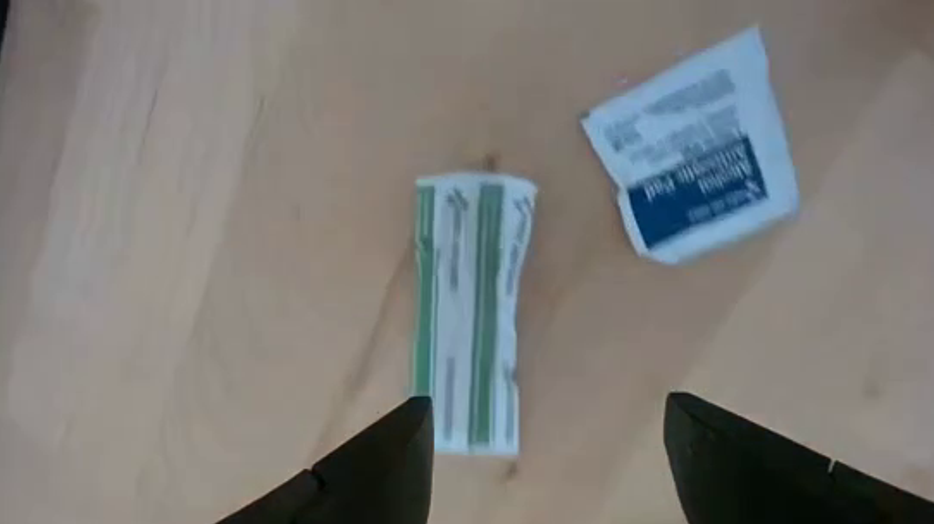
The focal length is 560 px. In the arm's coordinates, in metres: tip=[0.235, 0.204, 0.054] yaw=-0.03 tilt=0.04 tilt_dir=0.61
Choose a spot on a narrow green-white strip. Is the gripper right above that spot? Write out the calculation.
Narrow green-white strip: pixel (474, 314)
Spot straight below the gripper: (523, 316)
Error right in the picture ≈ -0.014 m
Error up in the picture ≈ 0.002 m
Picture right, in the arm's axes = (cos(yaw), sin(yaw)) = (cos(-0.03), sin(-0.03)) = (1.000, -0.030)
Picture up, in the arm's axes = (-sin(yaw), cos(yaw)) = (0.030, 1.000)
Move = error right · picture right + error up · picture up = -0.014 · (1.000, -0.030) + 0.002 · (0.030, 1.000) = (-0.014, 0.002) m
New position = tip + move = (0.235, 0.204) + (-0.014, 0.002) = (0.221, 0.206) m
Distance to move = √((-0.014)² + 0.002²) = 0.014 m
Lined up (within 0.02 m)? 0.014 < 0.02, so yes
